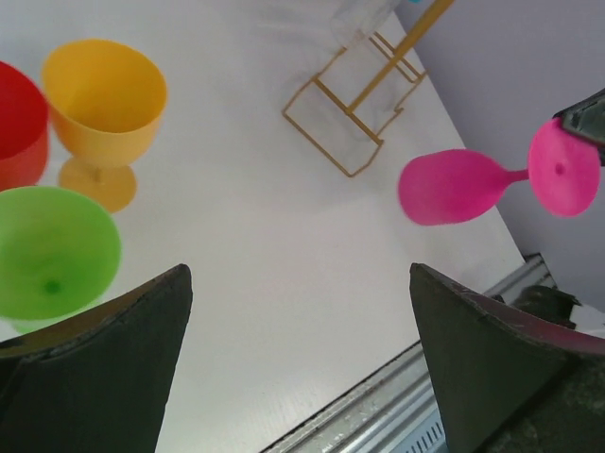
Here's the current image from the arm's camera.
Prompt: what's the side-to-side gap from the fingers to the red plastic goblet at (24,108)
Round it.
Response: Looks like 0.19 m to the left.

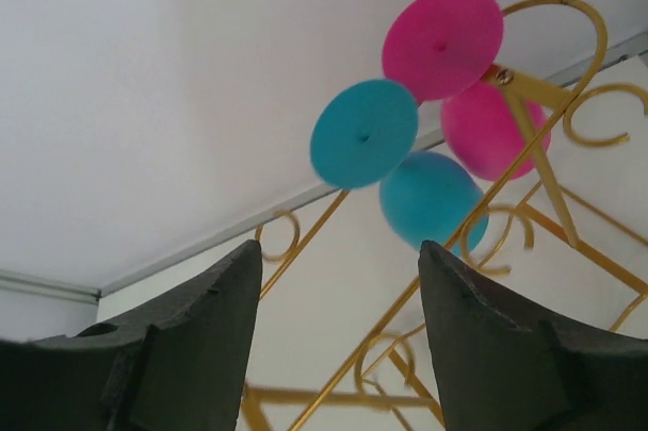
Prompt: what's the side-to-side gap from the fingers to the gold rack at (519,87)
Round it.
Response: Looks like 0.09 m to the right.

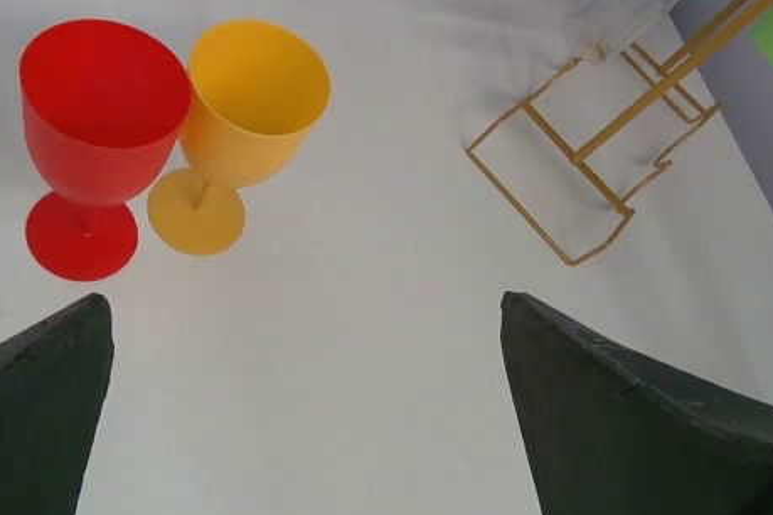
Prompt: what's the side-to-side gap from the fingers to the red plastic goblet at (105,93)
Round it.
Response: Looks like 0.12 m to the left.

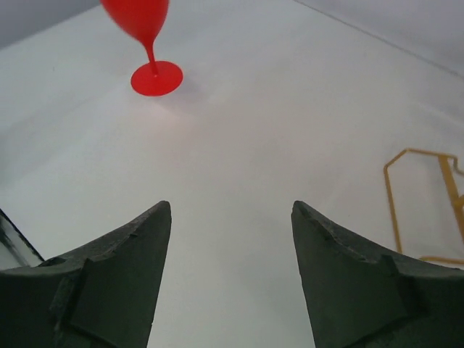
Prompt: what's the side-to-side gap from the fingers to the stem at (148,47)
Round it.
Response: Looks like 0.12 m to the left.

